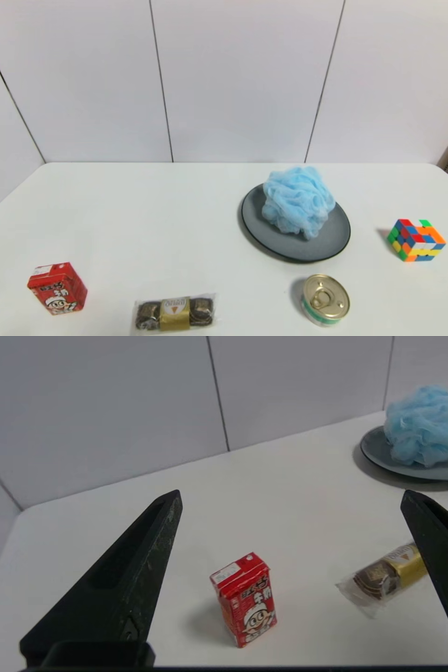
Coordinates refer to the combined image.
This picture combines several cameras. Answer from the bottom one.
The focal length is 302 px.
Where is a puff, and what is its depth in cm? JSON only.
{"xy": [428, 424], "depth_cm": 46.7}
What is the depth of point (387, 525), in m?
0.42
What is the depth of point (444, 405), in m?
0.47
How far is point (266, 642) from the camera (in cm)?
30.4
